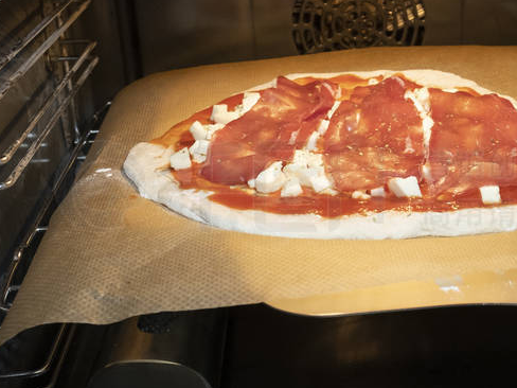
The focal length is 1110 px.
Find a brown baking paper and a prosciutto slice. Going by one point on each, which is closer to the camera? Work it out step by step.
Brown baking paper: pixel (247, 268), depth ≈ 59.7 cm
Prosciutto slice: pixel (268, 130), depth ≈ 70.8 cm
Depths: 59.7 < 70.8
Closer: brown baking paper
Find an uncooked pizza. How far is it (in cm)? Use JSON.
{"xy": [364, 160], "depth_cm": 68.1}
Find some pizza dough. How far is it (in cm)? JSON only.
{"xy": [368, 210], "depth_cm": 65.0}
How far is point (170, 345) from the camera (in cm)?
60.3
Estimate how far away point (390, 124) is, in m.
0.709
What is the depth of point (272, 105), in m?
0.725
